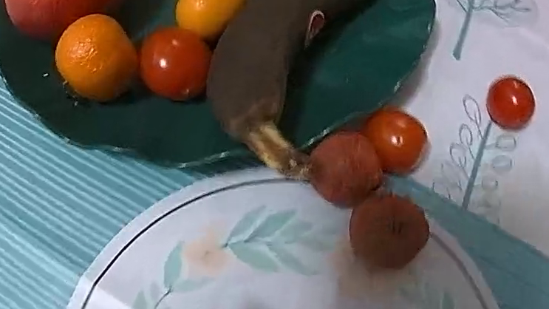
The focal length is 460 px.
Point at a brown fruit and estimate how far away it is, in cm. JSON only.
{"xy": [390, 228], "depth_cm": 17.5}
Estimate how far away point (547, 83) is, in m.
0.249
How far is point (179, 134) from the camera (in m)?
0.187
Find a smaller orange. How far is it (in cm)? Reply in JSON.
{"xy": [94, 51], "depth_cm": 16.5}
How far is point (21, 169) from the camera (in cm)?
18.8
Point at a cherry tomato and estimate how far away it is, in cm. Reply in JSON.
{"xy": [398, 137], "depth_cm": 19.3}
